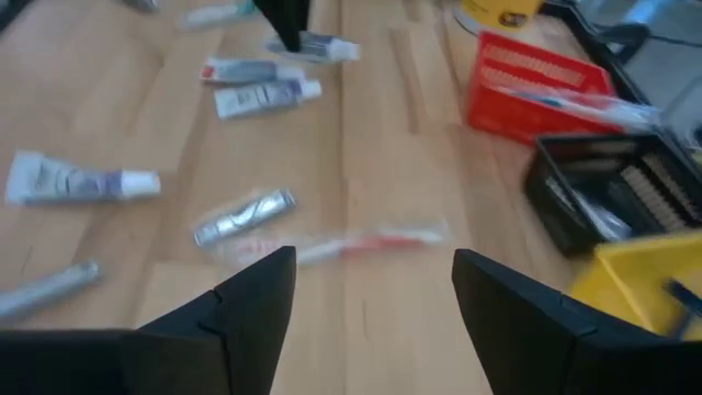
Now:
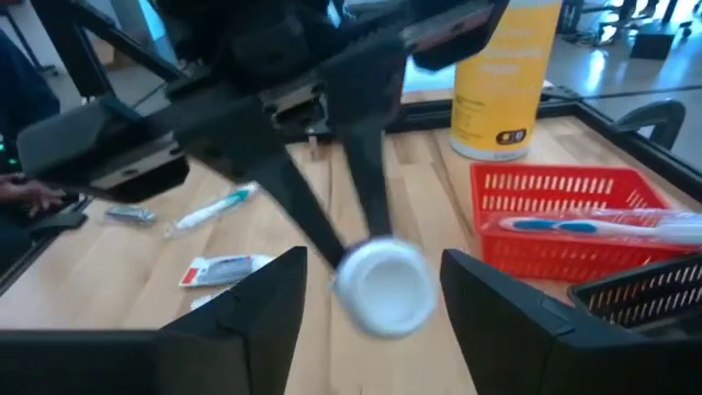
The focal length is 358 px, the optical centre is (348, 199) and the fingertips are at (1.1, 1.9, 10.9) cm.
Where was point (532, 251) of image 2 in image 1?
[513, 109]
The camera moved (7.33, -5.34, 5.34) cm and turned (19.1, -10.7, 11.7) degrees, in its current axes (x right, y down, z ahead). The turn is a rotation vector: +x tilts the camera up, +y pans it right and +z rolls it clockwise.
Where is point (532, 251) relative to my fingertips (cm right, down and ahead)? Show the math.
Same point in image 1: (513, 109)
Lens distortion: small
Corrected for the turn = (513, 109) rotated by (-19.1, 10.7, -11.7) degrees = (581, 186)
Shift in y = 186 - 251 = -65 px
Pixels from centre = 186 - 199 = -13 px
Depth = (focal length * move down - pixels from centre * move ahead) / shift = (358 * (-5.34) - (-13) * 5.34) / (-65) = (-1911.72 - (-69.42)) / (-65) = -1842.3 / (-65) = 28.3 cm
Right of the camera ≈ 14.7 cm
Down from the camera ≈ 4.1 cm
Offset = (right, down, depth) - fingertips = (14.7, 4.1, 28.3) - (1.1, 1.9, 10.9) = (13.6, 2.2, 17.4) cm
Between the fingers? no
